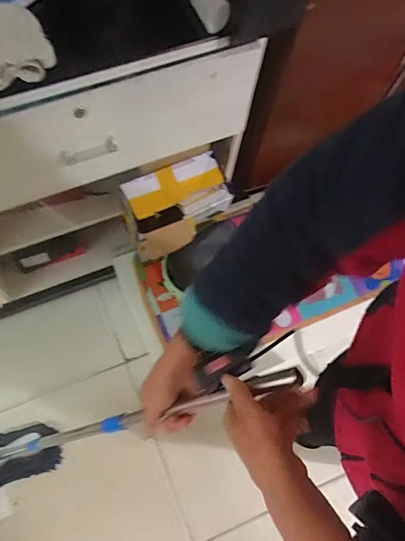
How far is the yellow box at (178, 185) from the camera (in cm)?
92.7
